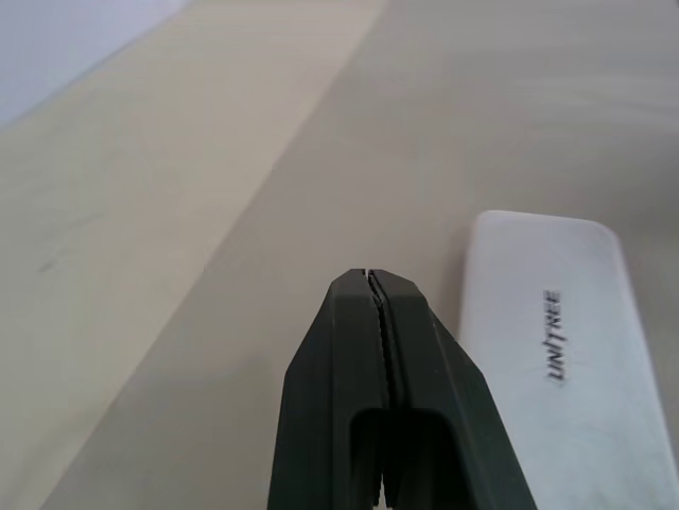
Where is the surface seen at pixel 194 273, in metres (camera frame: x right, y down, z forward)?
(-0.098, 0.012, 0.285)

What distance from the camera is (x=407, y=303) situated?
0.073 m

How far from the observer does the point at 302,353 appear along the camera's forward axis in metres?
0.066

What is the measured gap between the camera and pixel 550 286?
197 mm

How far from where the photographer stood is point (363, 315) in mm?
72

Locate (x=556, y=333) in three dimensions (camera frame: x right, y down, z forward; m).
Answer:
(0.093, 0.033, 0.179)

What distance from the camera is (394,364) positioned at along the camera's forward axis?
0.063m

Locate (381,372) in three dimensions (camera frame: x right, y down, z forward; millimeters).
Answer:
(6, 17, 63)

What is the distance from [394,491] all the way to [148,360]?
0.701ft

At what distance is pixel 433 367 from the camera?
62 mm

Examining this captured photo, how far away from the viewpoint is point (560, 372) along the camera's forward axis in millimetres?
166

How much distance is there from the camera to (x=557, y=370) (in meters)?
0.167

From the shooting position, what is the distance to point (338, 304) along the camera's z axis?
0.073 meters

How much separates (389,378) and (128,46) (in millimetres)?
658
